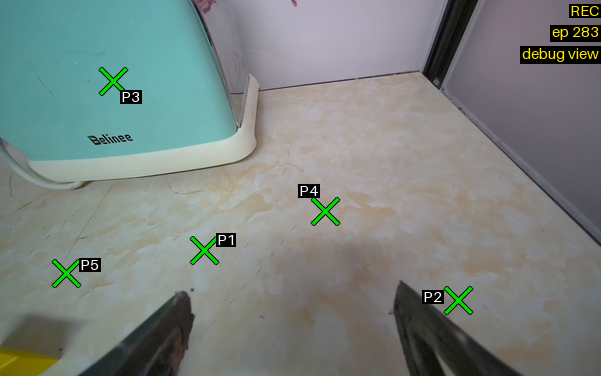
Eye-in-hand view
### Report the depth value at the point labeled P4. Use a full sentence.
The estimated depth of the point labeled P4 from the camera is 22.3 centimetres.

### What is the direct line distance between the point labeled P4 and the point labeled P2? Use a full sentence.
Measured in 3D, the distance from the point labeled P4 to the point labeled P2 is 12.6 centimetres.

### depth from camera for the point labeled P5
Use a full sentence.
In camera coordinates, the point labeled P5 has a depth of 19.8 centimetres.

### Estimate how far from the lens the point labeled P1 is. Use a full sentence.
The point labeled P1 lies at roughly 20.4 centimetres from the camera.

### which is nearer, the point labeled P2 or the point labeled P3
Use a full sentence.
Of the point labeled P2 and the point labeled P3, the shallower in depth is the point labeled P2.

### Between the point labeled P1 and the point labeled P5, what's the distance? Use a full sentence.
The straight-line distance between the point labeled P1 and the point labeled P5 is 12.9 centimetres.

